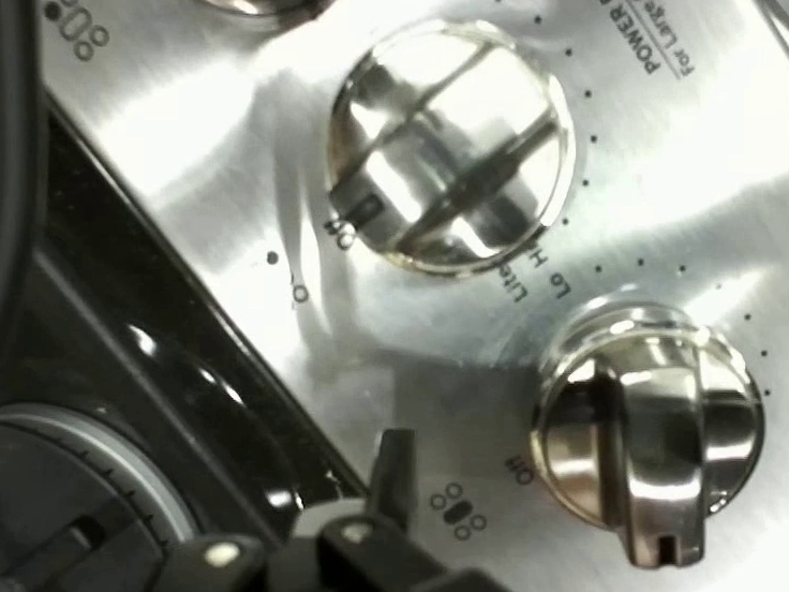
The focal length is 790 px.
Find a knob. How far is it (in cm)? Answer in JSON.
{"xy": [452, 130], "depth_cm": 15.0}
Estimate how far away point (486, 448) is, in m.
0.199
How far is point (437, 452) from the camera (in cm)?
20.1
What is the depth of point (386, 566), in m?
0.108
